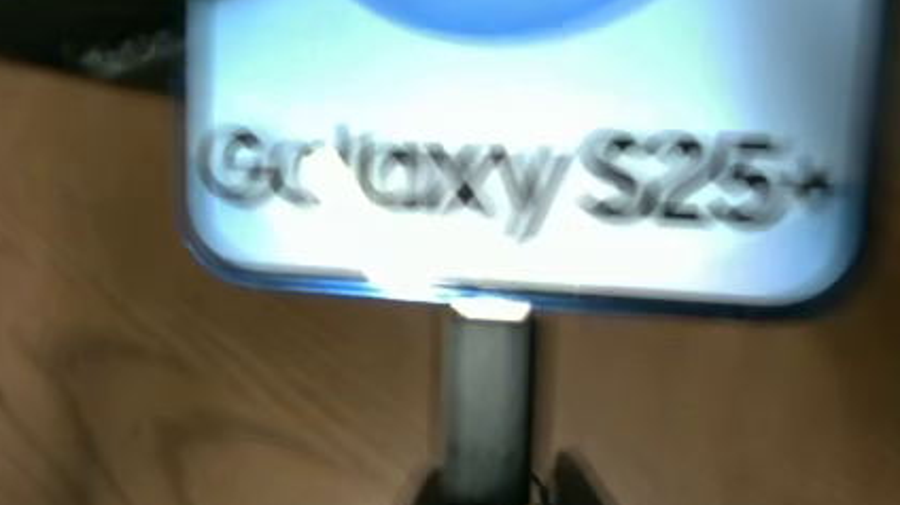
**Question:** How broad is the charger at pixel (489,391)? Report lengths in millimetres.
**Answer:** 11 millimetres

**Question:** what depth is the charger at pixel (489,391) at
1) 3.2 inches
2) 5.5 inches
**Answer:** 1) 3.2 inches

